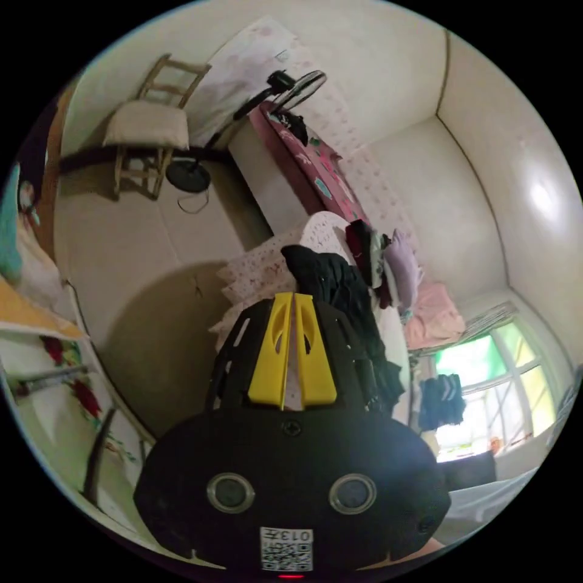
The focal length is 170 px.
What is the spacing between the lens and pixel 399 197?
2205 mm

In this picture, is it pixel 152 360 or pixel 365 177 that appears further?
pixel 365 177

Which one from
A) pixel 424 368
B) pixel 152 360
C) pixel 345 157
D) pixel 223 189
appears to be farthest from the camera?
pixel 345 157

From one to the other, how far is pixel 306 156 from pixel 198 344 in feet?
4.893

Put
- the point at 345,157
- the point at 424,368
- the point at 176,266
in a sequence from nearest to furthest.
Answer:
the point at 176,266
the point at 424,368
the point at 345,157

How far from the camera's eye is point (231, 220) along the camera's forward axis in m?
1.251

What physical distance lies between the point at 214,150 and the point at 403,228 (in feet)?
9.434

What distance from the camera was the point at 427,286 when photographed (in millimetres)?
2403

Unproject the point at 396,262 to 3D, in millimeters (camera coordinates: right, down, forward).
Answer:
(429, -141, 631)

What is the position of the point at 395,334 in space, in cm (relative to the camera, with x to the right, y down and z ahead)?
(67.9, 25.8, 100.8)

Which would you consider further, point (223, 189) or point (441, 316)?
point (441, 316)

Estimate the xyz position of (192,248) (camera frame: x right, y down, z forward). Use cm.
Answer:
(-65.6, -31.2, 96.2)

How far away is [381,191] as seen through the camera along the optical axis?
90.69 inches

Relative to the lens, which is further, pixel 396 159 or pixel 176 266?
pixel 396 159

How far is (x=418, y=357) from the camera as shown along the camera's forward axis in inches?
76.92

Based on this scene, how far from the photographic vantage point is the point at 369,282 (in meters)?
0.661

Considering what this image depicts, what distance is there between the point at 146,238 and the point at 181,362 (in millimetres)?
732

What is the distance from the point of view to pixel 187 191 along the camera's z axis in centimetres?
100.6

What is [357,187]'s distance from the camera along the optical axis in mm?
2425

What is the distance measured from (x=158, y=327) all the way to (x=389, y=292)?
1.136 meters

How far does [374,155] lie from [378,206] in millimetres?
895

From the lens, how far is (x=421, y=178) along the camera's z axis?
187.2 centimetres

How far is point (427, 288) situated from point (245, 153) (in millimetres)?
3127
